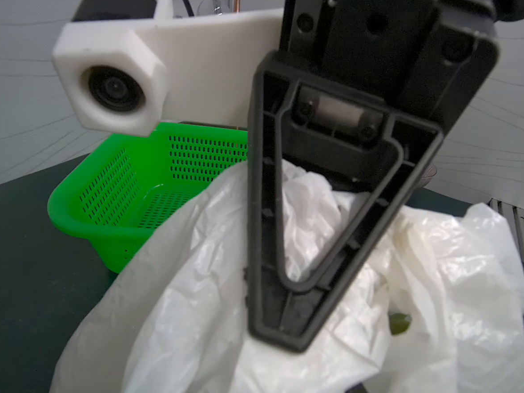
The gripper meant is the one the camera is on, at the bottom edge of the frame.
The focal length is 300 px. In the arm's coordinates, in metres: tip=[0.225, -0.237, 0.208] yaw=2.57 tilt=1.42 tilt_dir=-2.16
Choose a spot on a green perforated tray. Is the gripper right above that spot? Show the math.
Green perforated tray: at (140, 176)
Going straight down, the gripper lands at: (288, 389)
Offset right in the picture ≈ -0.207 m
Offset up in the picture ≈ 0.359 m
Picture right, in the arm's axes = (cos(yaw), sin(yaw)) = (cos(2.57), sin(2.57)) = (-0.841, 0.541)
Picture up, in the arm's axes = (-sin(yaw), cos(yaw)) = (-0.541, -0.841)
Move = offset right × picture right + offset up × picture up = -0.207 × (-0.841, 0.541) + 0.359 × (-0.541, -0.841) = (-0.020, -0.414) m
New position = tip + move = (0.225, -0.237) + (-0.020, -0.414) = (0.205, -0.651) m
Length of the move = √((-0.020)² + (-0.414)²) = 0.414 m
Lined up (within 0.02 m)? 0.414 ≥ 0.02, so no
